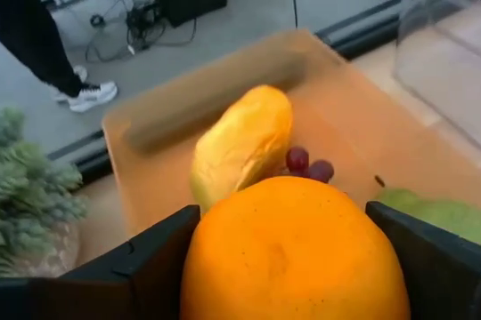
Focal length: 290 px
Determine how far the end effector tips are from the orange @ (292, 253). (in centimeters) 3.6 cm
